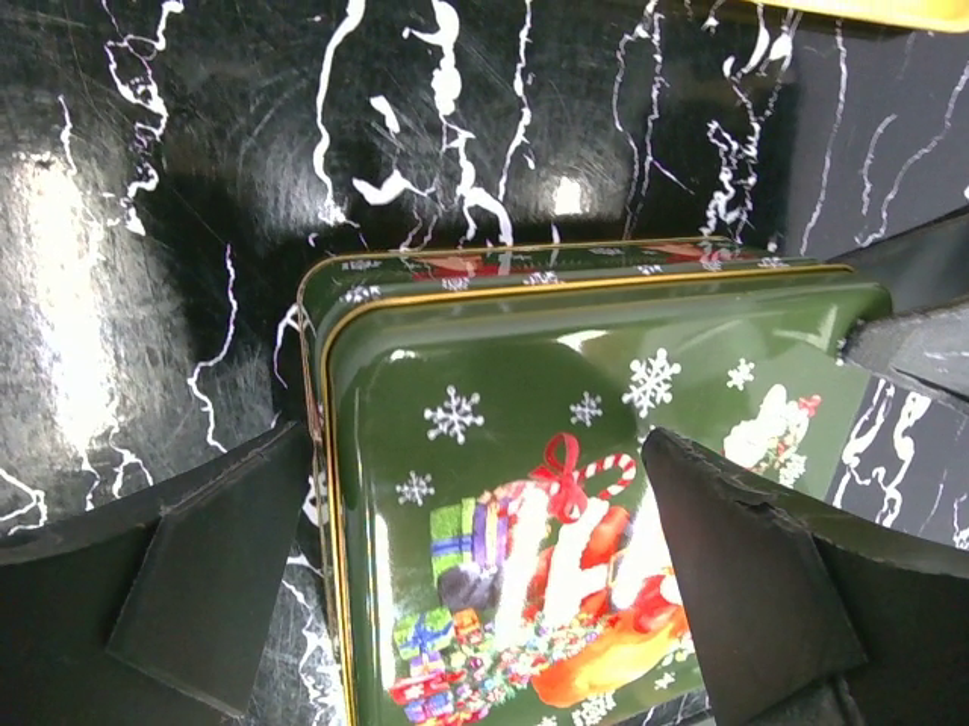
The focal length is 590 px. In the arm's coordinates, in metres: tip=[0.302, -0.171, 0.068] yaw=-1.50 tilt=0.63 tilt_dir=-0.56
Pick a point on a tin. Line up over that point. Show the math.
Tin: at (489, 386)
Going straight down, the gripper lands at: (479, 445)
Error right in the image ≈ -0.001 m
Error up in the image ≈ 0.019 m
Image right, in the arm's axes = (cos(yaw), sin(yaw)) = (cos(-1.50), sin(-1.50)) = (0.071, -0.997)
Image up, in the arm's axes = (-sin(yaw), cos(yaw)) = (0.997, 0.071)
Move = error right × image right + error up × image up = -0.001 × (0.071, -0.997) + 0.019 × (0.997, 0.071) = (0.019, 0.002) m
Target = tip + move = (0.302, -0.171) + (0.019, 0.002) = (0.321, -0.169) m
Distance to move = √(0.019² + 0.002²) = 0.019 m
Lined up before moving (within 0.02 m)? 0.019 < 0.02, so yes
